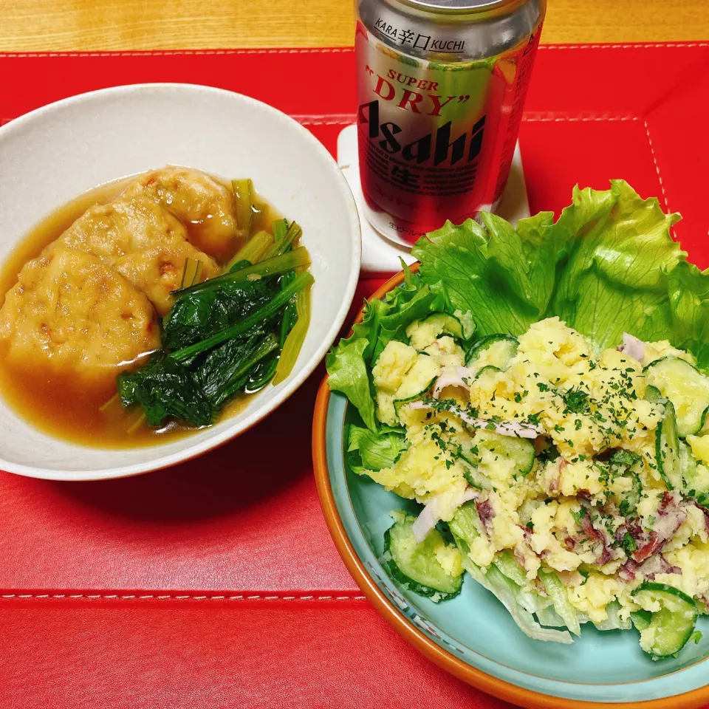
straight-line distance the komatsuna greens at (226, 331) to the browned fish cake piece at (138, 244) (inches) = 2.2
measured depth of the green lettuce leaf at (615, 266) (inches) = 13.3
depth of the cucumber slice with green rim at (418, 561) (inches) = 12.4
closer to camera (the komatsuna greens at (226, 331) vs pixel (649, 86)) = komatsuna greens at (226, 331)
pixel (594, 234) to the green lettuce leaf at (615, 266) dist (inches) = 0.5
